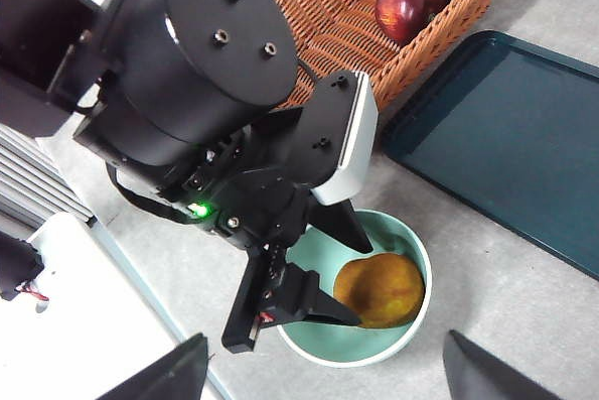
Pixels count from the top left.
In the gripper's camera frame, the direction toward the flat dark teal rectangular tray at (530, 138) is up.
Relative to the end effector, the flat dark teal rectangular tray falls on the right.
To be level with the flat dark teal rectangular tray, the gripper must still advance 28.1 cm.
